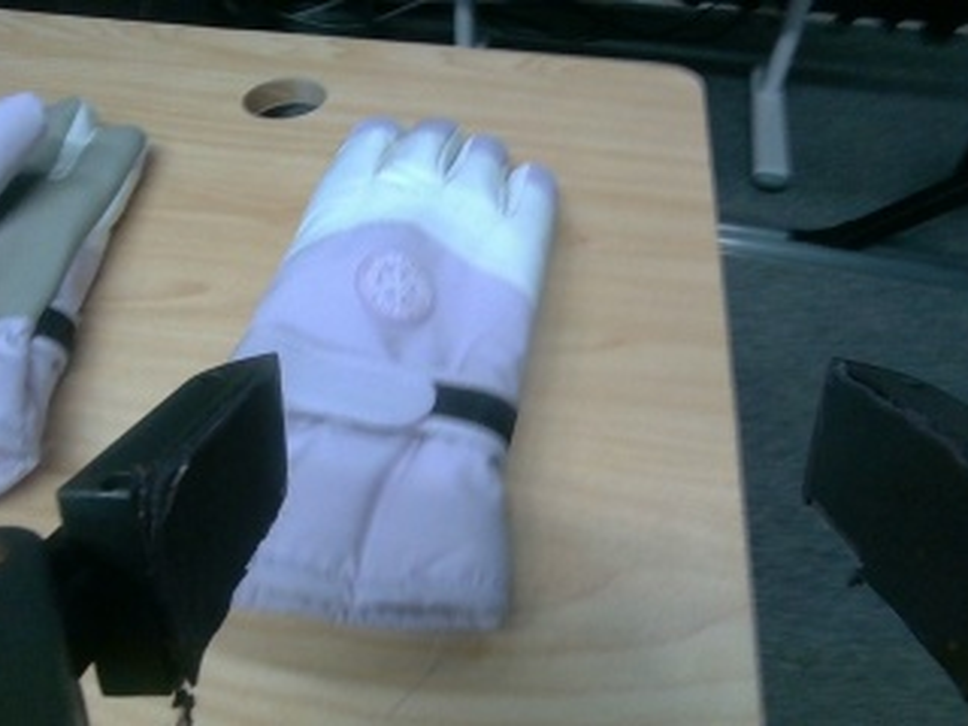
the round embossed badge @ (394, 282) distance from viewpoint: 238 mm
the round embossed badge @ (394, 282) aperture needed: 27 mm
